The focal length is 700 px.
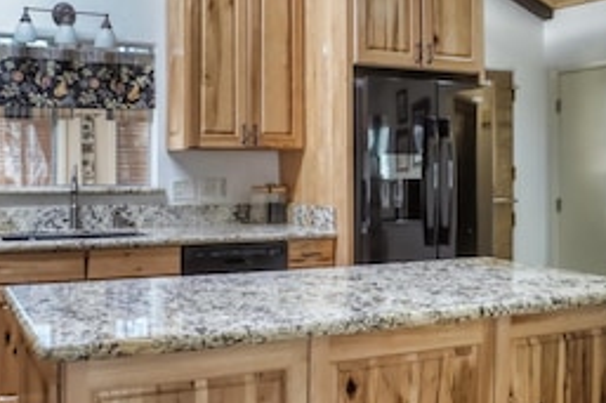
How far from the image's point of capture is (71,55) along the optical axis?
3.72 meters

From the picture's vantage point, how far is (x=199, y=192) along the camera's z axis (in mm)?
4179

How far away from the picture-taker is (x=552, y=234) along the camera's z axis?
5.65m

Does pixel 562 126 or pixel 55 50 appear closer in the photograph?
pixel 55 50

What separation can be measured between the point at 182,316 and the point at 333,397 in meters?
0.44

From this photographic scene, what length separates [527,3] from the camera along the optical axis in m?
5.51

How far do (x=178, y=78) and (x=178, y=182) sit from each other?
0.63m

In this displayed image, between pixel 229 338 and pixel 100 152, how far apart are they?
2579 millimetres

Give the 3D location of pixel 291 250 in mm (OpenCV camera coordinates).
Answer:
(-85, 262, 3823)

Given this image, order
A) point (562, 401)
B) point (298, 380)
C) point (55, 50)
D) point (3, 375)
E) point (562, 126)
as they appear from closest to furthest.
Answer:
point (298, 380), point (562, 401), point (3, 375), point (55, 50), point (562, 126)

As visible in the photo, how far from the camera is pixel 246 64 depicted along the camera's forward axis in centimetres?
397

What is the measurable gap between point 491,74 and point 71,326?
446 cm

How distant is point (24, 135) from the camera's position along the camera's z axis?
3.65 meters

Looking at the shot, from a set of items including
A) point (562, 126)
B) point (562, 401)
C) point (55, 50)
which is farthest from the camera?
point (562, 126)

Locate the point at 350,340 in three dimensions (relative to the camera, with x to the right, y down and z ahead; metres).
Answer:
(0.10, 0.35, 1.82)

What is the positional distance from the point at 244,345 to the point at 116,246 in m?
1.83

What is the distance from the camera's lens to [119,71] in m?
3.88

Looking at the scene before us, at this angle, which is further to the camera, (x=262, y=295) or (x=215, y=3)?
(x=215, y=3)

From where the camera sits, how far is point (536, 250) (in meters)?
5.65

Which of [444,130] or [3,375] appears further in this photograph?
[444,130]

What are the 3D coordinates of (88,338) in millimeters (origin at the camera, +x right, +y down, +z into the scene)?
(-458, 290, 1443)

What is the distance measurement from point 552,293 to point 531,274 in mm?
339

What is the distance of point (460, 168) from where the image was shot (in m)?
4.08
